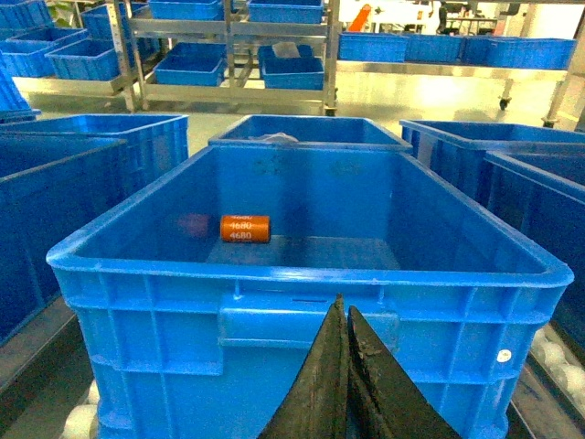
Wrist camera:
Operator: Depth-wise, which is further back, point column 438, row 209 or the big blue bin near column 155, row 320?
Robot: Probably point column 438, row 209.
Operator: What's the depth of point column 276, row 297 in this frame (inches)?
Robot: Somewhere near 8.3 inches.
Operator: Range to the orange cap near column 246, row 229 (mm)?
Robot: That's 600 millimeters.
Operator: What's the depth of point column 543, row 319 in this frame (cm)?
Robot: I'd say 21.8 centimeters.
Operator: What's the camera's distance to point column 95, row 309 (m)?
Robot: Its depth is about 0.225 meters.
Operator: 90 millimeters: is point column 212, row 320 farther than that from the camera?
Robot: Yes.
